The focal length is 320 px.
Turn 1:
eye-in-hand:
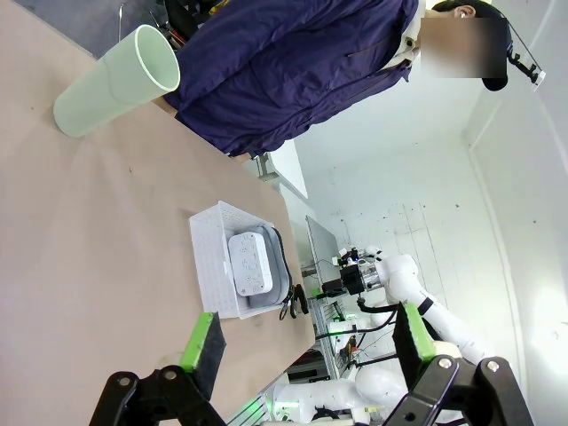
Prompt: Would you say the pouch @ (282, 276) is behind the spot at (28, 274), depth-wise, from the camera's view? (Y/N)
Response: Y

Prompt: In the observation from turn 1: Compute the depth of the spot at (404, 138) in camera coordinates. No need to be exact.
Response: About 328 cm

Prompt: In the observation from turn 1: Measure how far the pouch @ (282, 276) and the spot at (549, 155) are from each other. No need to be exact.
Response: About 239 cm

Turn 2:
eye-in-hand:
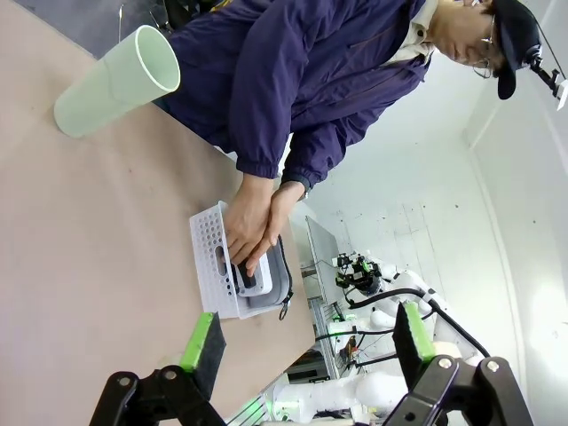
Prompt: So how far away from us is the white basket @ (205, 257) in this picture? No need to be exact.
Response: About 56 cm

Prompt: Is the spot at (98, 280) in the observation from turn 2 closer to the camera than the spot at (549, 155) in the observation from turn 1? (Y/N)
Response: Y

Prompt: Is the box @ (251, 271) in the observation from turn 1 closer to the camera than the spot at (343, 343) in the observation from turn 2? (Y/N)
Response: Y

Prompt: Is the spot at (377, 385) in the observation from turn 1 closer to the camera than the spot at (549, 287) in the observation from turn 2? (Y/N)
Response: Y

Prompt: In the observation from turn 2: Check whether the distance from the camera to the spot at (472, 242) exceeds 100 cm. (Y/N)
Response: Y

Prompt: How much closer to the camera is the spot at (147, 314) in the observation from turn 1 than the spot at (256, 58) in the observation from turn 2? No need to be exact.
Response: 7 cm

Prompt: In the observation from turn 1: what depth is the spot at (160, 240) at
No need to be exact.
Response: About 49 cm

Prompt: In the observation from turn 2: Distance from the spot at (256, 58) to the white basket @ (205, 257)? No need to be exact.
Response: About 36 cm

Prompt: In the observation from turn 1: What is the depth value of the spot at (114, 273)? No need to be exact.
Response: About 38 cm

